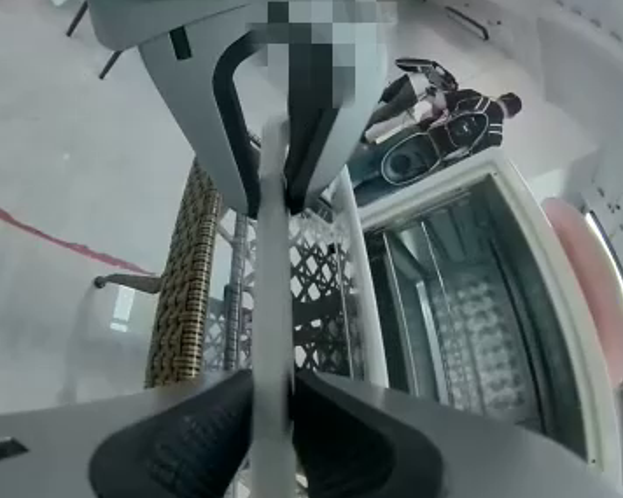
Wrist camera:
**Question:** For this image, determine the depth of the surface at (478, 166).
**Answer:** 287 mm

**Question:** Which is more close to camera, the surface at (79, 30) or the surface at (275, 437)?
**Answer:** the surface at (275, 437)

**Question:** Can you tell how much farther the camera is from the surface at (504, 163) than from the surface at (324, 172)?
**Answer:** 137 mm

